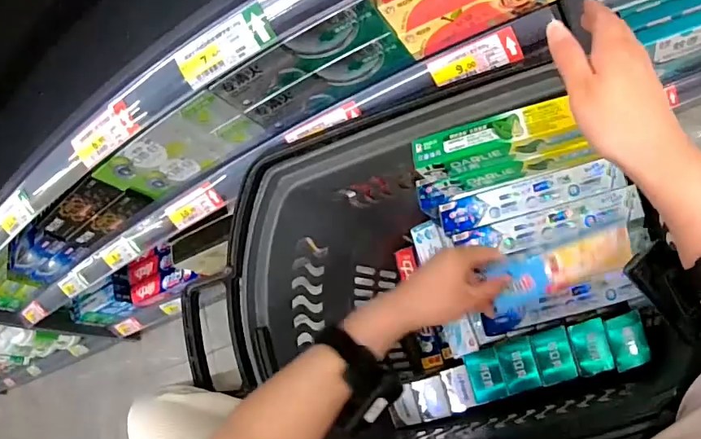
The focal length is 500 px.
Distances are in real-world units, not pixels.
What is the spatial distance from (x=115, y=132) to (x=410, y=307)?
33.4 centimetres

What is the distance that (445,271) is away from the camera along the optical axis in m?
0.448

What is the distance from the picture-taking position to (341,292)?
2.360 feet

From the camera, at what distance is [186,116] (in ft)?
1.711

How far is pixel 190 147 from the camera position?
0.578m

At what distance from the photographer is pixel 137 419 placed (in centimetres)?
48.5

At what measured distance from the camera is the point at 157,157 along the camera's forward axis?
57.5cm

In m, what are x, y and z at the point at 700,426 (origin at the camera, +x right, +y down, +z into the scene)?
(0.233, 0.151, 0.265)

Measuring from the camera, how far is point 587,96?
0.845ft

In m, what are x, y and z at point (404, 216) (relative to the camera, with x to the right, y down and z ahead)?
(0.084, -0.005, 0.784)

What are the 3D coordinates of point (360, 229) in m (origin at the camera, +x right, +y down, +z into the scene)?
(0.014, 0.014, 0.735)

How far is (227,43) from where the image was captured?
39.9 cm

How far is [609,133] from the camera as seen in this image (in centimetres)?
24.9
